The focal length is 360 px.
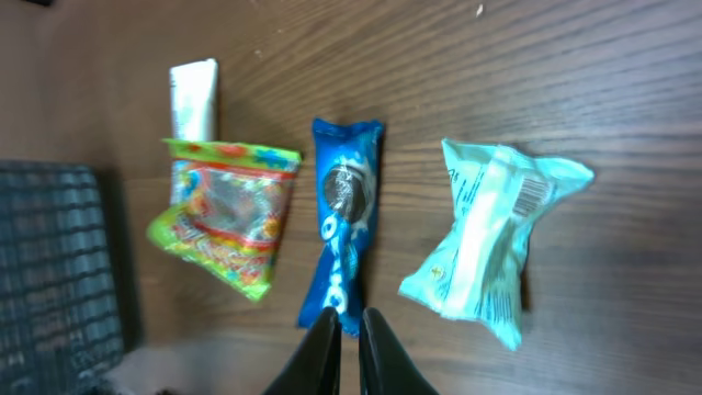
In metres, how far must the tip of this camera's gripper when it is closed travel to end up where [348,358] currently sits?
0.28

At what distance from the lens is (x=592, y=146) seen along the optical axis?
0.684 ft

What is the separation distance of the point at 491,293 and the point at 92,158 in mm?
773

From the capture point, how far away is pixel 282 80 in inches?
14.02

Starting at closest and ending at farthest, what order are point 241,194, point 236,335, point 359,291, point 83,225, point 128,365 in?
point 359,291 < point 241,194 < point 236,335 < point 83,225 < point 128,365

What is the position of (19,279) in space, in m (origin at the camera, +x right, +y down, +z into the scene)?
(-0.468, 0.119, 0.502)

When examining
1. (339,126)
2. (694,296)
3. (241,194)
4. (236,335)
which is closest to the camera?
(694,296)

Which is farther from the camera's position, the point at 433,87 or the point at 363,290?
the point at 363,290

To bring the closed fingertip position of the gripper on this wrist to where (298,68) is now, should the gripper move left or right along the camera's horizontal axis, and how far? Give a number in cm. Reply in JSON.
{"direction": "left", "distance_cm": 4.7}

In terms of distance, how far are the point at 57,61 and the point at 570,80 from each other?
0.96 m

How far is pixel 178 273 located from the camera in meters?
0.53

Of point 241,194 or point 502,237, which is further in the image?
point 241,194

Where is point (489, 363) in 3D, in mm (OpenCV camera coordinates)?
(105, 124, 261)

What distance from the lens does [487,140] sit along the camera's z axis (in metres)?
0.24

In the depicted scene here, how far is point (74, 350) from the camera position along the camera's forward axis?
54.3 centimetres

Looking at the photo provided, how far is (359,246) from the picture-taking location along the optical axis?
28.7 centimetres

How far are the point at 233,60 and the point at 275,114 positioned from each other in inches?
3.67

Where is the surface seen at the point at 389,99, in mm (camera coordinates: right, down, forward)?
(34, -77, 286)

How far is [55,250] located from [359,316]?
503 mm

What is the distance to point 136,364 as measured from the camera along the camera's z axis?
683mm

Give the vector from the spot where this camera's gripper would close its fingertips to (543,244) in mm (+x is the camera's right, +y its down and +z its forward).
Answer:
(128, -3, 136)

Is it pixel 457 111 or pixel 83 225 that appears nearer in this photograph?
pixel 457 111

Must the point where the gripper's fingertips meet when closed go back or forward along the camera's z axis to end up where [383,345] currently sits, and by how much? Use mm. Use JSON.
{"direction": "back", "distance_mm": 24}

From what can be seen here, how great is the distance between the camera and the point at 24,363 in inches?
19.70

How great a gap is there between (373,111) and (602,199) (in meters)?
0.17

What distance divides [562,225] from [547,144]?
0.171ft

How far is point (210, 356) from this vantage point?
1.661 feet
